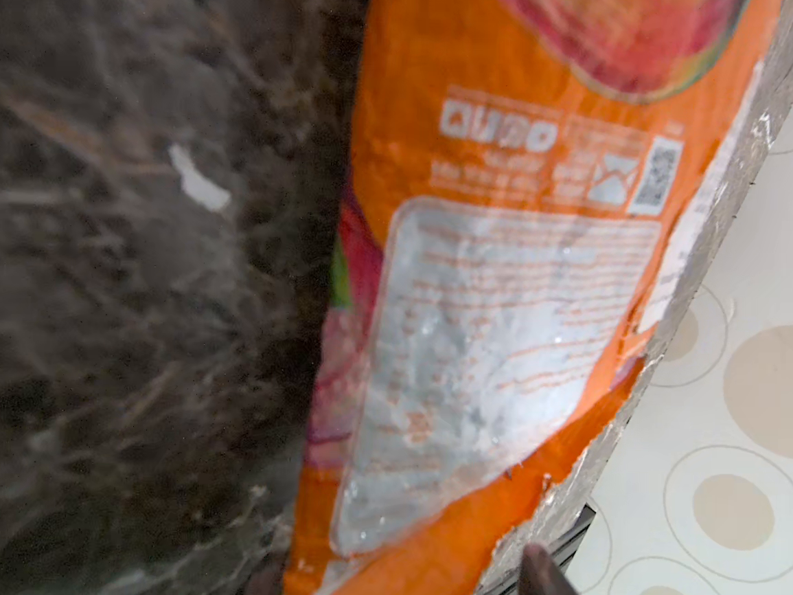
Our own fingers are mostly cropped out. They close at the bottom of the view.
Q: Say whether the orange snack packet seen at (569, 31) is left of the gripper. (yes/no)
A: no
